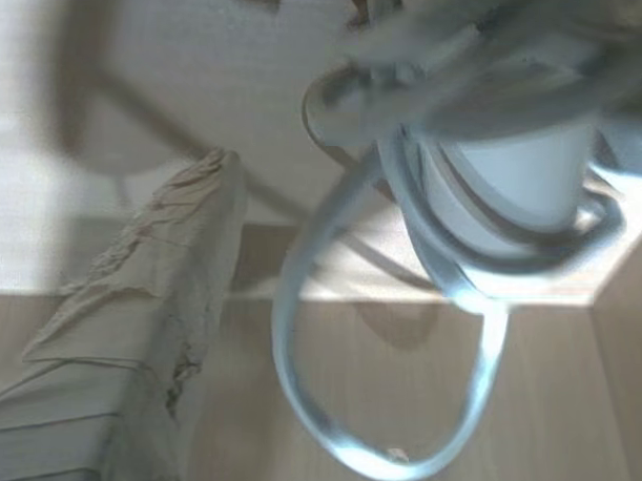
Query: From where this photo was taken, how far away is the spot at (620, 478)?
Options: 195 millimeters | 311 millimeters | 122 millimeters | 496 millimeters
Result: 195 millimeters
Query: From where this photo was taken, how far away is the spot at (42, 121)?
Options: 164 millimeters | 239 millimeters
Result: 164 millimeters
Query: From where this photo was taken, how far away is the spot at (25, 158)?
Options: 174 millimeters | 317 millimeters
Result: 174 millimeters
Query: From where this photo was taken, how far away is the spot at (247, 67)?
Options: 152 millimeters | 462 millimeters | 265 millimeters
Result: 152 millimeters
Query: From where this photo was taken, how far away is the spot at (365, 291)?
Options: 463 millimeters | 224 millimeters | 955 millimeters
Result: 224 millimeters
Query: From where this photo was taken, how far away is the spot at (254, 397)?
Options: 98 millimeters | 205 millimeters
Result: 205 millimeters
